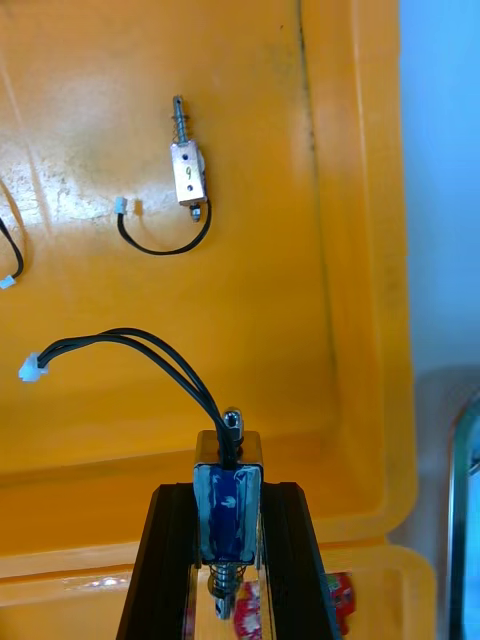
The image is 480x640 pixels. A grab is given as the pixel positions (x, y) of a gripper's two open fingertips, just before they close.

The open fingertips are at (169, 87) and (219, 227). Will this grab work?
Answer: Yes

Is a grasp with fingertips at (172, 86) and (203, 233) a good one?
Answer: Yes

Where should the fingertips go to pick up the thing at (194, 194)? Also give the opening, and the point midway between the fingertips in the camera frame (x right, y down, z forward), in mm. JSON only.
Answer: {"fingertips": [[155, 167], [224, 157]], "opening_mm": 37, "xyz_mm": [-22, -78, 208]}

